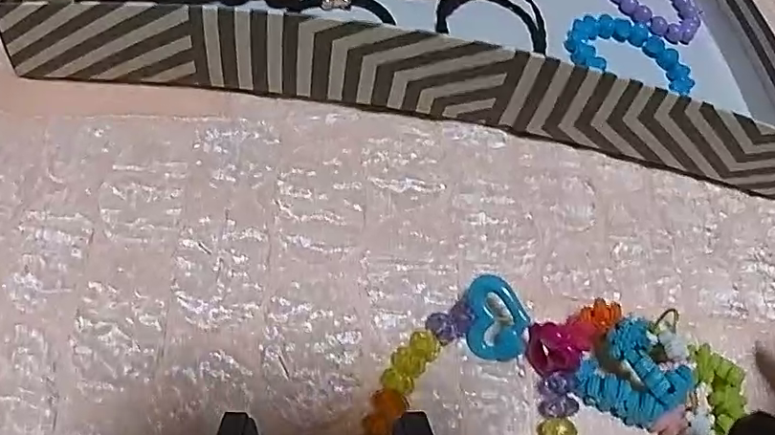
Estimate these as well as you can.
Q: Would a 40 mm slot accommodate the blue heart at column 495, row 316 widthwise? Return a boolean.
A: true
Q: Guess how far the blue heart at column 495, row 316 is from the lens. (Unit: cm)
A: Around 15.6 cm.
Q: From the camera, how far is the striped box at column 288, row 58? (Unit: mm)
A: About 179 mm from the camera.
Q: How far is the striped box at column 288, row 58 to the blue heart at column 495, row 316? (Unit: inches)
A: Looks like 4.0 in.
